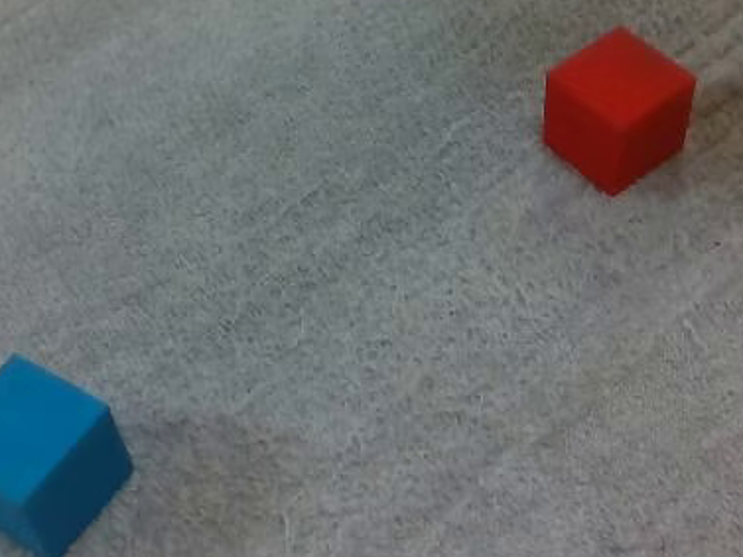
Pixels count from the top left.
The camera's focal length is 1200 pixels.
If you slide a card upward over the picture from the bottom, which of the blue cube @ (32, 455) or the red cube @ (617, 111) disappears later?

The red cube

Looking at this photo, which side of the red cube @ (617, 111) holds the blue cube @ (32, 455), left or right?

Left

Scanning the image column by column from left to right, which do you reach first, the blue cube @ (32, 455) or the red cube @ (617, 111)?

The blue cube

